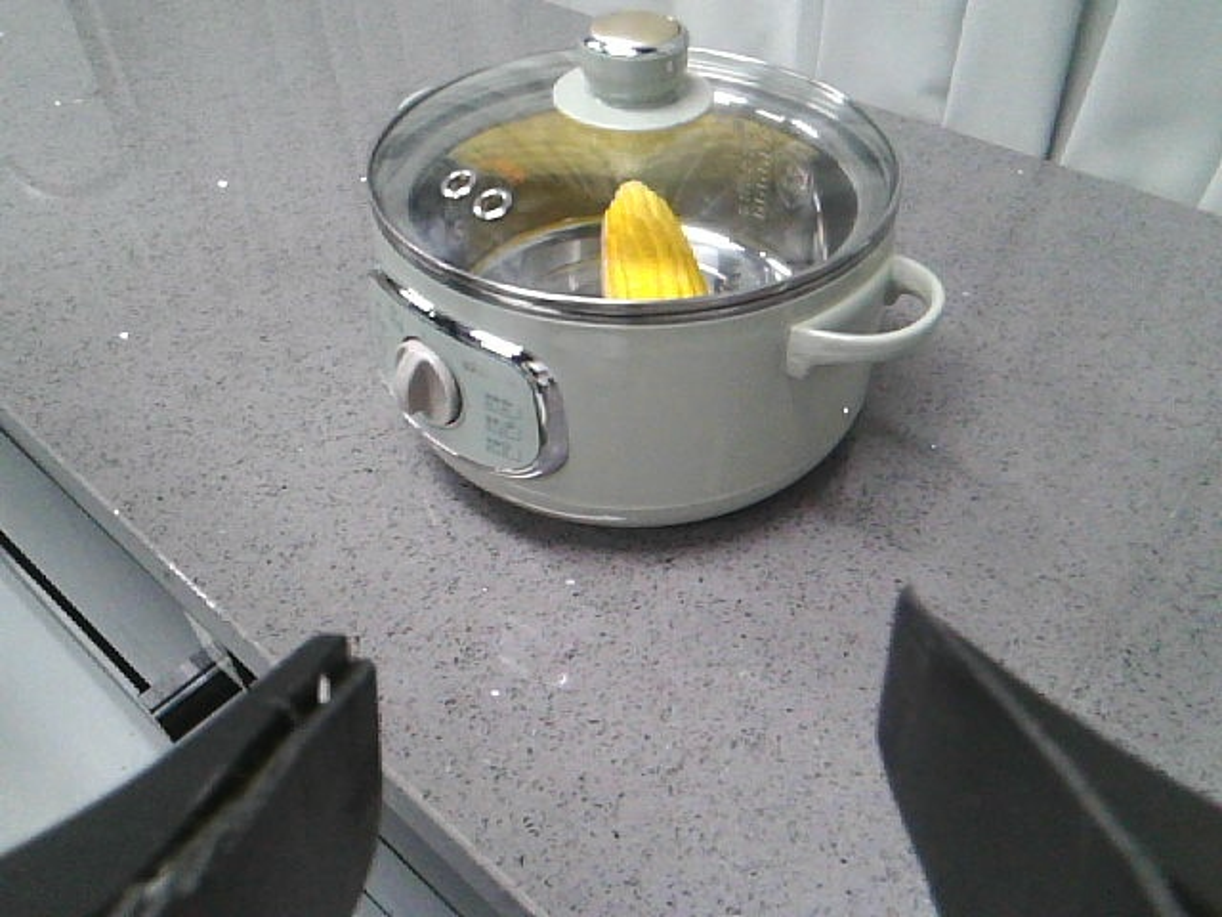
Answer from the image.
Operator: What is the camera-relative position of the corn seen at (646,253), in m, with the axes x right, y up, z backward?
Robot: (0.020, 0.088, -0.449)
